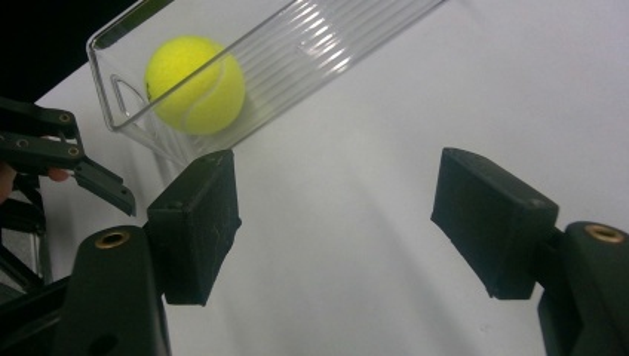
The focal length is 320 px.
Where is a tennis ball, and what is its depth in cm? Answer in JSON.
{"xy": [199, 109], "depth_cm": 21.1}
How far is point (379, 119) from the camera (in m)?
0.22
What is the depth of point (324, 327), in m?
0.18
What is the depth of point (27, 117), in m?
0.18
